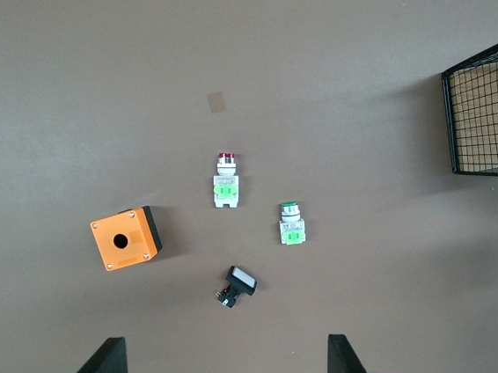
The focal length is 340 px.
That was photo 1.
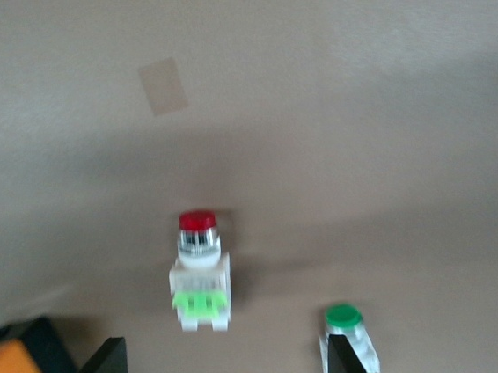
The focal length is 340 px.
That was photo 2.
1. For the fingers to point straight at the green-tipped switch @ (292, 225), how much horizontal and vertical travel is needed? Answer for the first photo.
right: 7.3 cm, up: 1.4 cm
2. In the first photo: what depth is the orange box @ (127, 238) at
approx. 50.6 cm
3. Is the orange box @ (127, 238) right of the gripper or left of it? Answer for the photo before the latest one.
left
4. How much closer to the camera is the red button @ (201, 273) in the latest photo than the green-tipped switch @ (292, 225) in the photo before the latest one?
30.7 cm
